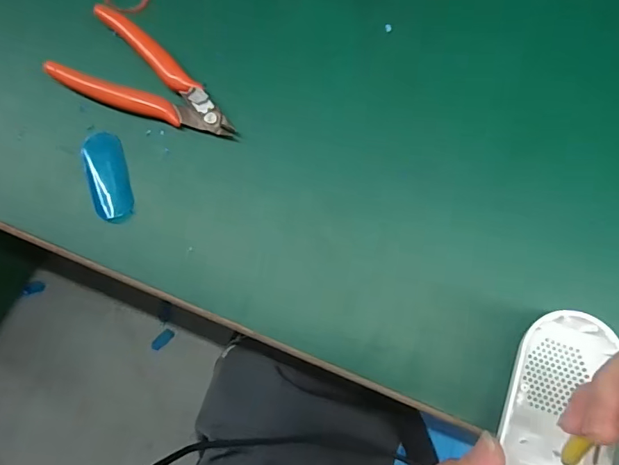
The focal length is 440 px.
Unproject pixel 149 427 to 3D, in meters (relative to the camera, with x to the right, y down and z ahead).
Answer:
(-0.351, 0.424, 0.982)

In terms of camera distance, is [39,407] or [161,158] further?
[39,407]

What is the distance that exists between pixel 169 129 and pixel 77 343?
94.6cm

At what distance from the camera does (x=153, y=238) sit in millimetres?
266

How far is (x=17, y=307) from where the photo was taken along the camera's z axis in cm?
106.3

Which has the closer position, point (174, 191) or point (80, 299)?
point (174, 191)

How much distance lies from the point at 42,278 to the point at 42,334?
0.132 meters

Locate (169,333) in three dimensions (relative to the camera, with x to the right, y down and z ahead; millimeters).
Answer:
(-321, 230, 1022)

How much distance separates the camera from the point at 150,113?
27.2 centimetres

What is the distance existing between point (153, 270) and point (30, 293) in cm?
99.0

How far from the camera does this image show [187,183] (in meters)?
0.273

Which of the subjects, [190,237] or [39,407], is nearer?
[190,237]

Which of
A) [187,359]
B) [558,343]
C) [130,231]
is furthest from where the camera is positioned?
[187,359]

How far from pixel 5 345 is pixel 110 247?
3.393ft

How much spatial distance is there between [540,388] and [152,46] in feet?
0.985

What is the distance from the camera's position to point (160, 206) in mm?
271

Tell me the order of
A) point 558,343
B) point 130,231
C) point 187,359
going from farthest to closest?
point 187,359
point 130,231
point 558,343

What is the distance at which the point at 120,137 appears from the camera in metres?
0.277

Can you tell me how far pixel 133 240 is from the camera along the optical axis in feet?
0.869

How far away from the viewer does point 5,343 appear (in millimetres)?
1062

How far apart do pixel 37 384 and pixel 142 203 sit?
1017mm

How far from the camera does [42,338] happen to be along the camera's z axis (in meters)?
1.054

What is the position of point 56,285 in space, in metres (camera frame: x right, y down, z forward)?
(-0.597, 0.123, 1.060)
